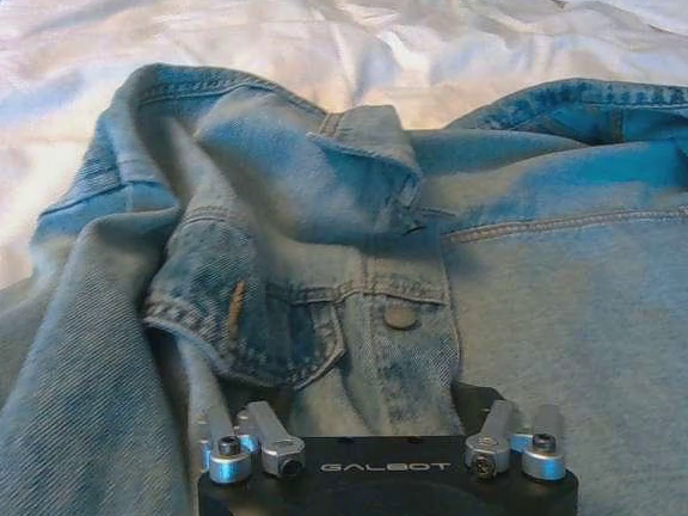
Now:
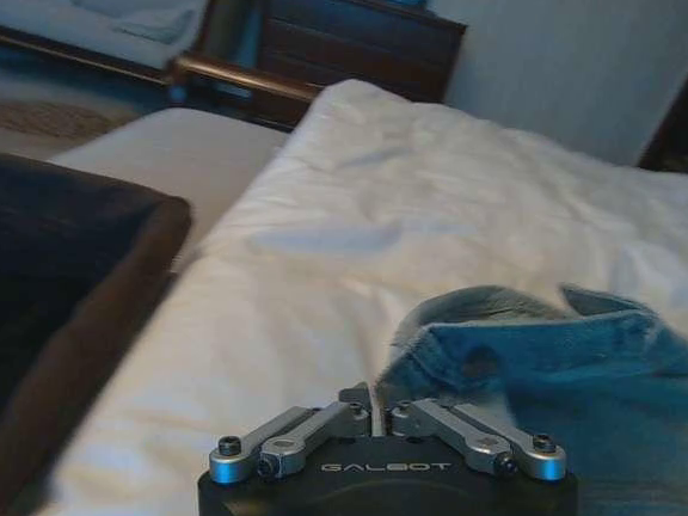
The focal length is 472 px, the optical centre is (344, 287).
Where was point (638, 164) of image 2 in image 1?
out of view
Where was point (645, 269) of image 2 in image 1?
[403, 53]
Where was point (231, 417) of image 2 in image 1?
out of view
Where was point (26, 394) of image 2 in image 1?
out of view
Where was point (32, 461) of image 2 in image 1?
out of view
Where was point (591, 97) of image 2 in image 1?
out of view
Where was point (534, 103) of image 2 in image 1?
out of view
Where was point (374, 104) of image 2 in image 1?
out of view
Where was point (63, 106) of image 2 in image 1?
out of view
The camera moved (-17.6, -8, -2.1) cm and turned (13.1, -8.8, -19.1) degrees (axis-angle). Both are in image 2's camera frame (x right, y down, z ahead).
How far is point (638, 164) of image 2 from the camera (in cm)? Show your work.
Match in image 1: out of view, so can't triangulate
Estimated depth ≈ 327.3 cm
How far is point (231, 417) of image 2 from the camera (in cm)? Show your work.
Match in image 1: out of view, so can't triangulate
Estimated depth ≈ 22.5 cm
